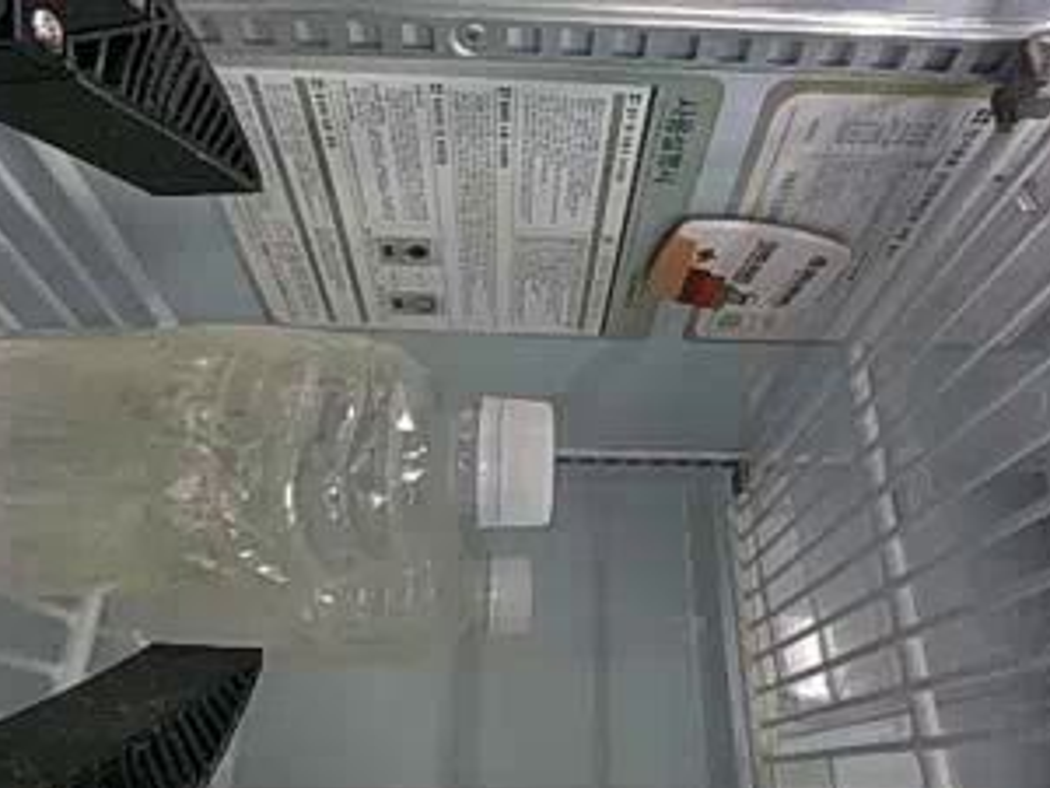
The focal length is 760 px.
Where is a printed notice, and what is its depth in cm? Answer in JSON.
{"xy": [439, 215], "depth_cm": 26.5}
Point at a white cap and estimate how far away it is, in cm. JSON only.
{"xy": [516, 422], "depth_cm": 17.3}
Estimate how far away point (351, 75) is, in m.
0.21
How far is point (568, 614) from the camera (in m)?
0.44
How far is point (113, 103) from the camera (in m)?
0.14
